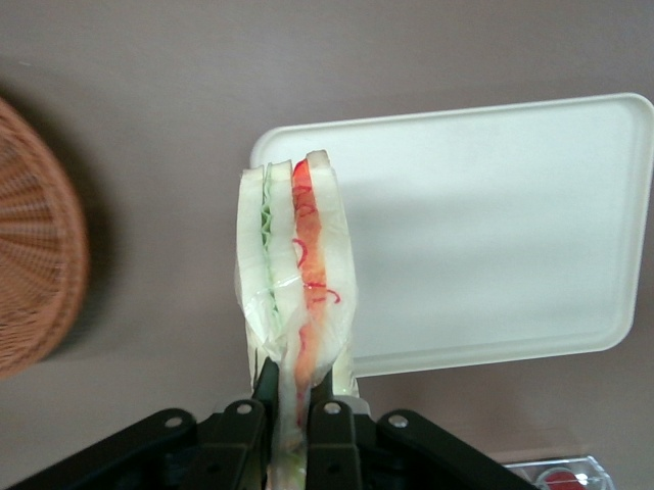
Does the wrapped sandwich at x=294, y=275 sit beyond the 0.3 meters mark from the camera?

No

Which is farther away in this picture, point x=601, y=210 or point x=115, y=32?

Point x=601, y=210

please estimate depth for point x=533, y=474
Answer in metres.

0.478 meters

